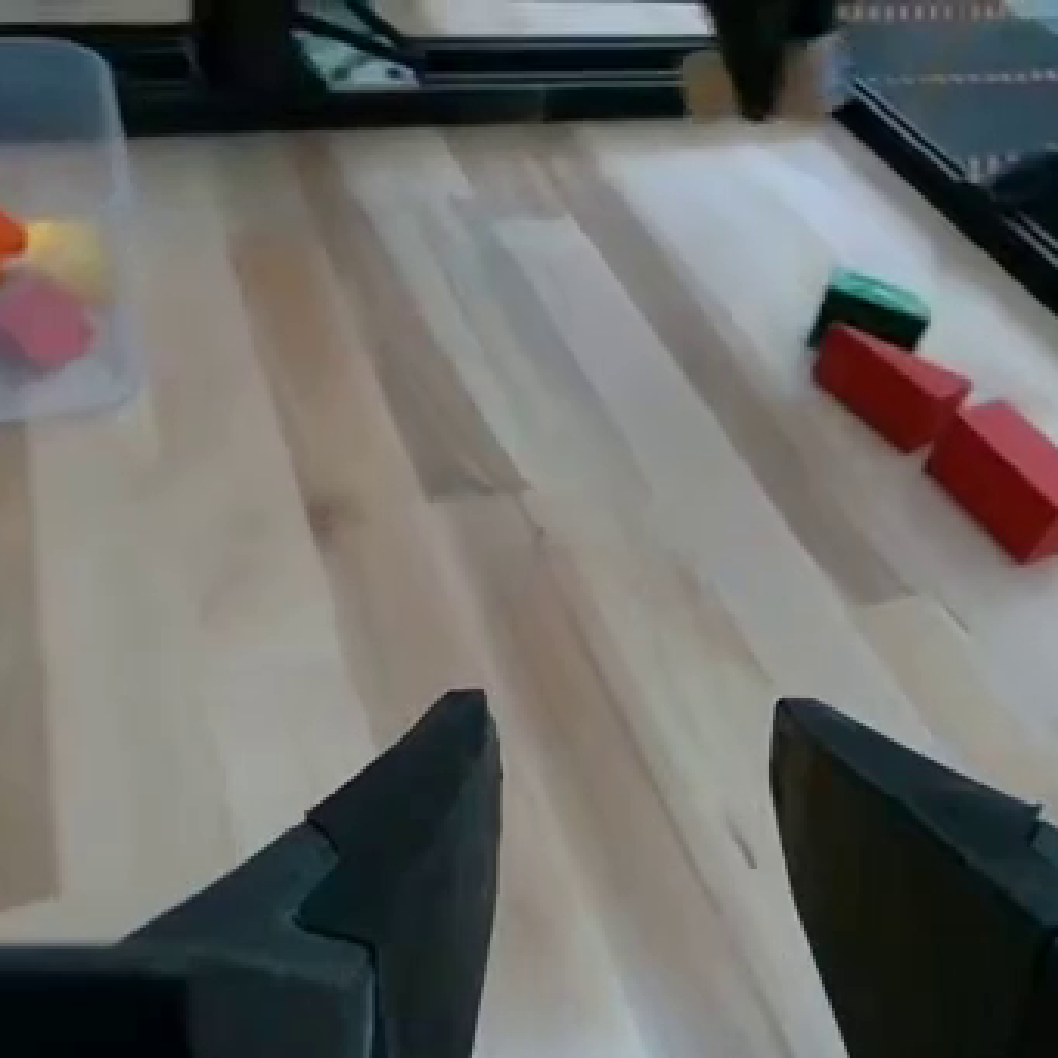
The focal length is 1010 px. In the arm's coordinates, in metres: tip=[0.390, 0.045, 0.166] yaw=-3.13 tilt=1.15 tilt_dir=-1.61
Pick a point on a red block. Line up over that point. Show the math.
Red block: at (1034, 497)
Going straight down, the gripper lands: below the image
Gap right in the image: about 0.191 m
Gap up in the image: about 0.225 m
Image right, in the arm's axes = (cos(yaw), sin(yaw)) = (cos(-3.13), sin(-3.13)) = (-1.000, -0.012)
Image up, in the arm's axes = (-sin(yaw), cos(yaw)) = (0.012, -1.000)
Move = gap right * image right + gap up * image up = 0.191 * (-1.000, -0.012) + 0.225 * (0.012, -1.000) = (-0.188, -0.227) m
New position = tip + move = (0.390, 0.045) + (-0.188, -0.227) = (0.202, -0.182) m
Length of the move = sqrt((-0.188)^2 + (-0.227)^2) = 0.295 m
Lined up to begin with (within 0.02 m)? 0.295 >= 0.02, so no
